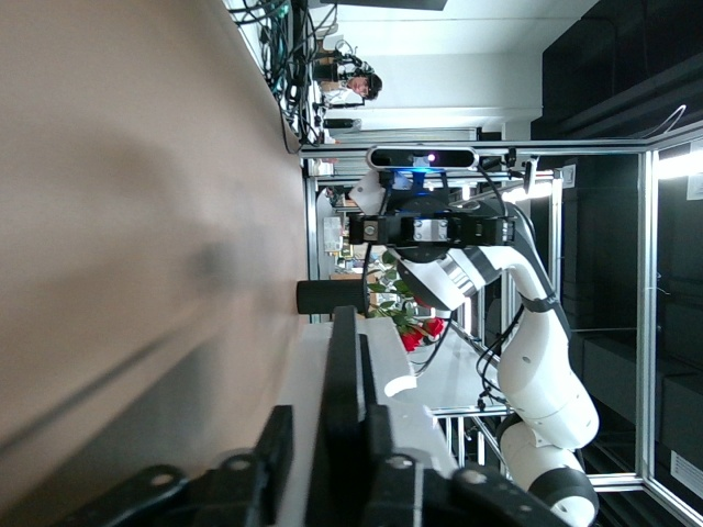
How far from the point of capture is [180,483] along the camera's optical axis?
109mm

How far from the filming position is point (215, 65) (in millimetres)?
488

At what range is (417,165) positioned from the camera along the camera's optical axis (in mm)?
465

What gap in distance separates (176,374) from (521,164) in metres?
1.335

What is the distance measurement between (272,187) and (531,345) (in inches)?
21.83

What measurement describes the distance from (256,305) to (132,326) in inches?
15.07

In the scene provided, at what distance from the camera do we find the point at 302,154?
1.373 meters

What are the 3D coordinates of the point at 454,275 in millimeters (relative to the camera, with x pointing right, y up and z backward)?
(122, -8, -523)

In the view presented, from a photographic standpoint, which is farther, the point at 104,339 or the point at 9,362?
the point at 104,339

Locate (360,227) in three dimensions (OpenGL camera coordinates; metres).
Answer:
(0.006, 0.042, -0.446)

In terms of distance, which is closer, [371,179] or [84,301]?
[84,301]

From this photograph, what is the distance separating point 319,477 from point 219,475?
33mm

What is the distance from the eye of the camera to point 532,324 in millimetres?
640

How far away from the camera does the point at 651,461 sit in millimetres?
1492

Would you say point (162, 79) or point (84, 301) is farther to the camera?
point (162, 79)

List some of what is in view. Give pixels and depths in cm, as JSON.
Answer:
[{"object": "handle", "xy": [327, 295], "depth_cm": 114.5}]

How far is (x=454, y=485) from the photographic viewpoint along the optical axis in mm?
107

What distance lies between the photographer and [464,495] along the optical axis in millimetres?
103
